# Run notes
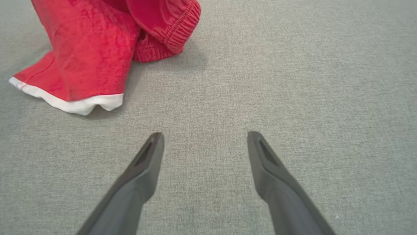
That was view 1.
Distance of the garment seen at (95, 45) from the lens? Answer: approximately 18.6 cm
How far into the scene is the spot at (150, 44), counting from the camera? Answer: approximately 21.8 cm
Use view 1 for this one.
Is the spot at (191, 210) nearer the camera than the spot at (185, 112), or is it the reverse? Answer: the spot at (191, 210)
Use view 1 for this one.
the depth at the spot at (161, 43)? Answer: approximately 21.9 cm
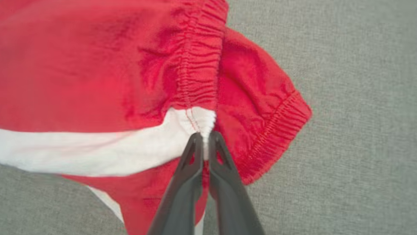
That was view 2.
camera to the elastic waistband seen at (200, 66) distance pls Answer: approximately 11.4 cm
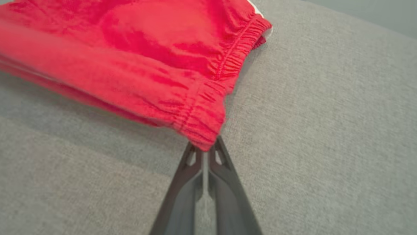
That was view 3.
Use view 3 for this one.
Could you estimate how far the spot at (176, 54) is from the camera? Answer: approximately 18.2 cm
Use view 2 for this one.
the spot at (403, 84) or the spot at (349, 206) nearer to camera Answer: the spot at (349, 206)
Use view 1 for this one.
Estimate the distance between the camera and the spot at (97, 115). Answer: approximately 19.5 cm
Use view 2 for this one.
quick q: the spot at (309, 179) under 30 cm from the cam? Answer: yes
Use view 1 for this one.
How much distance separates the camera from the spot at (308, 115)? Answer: approximately 19.6 cm
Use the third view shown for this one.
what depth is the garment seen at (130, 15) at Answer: approximately 20.4 cm
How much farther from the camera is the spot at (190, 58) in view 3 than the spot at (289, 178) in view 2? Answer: 3.3 cm
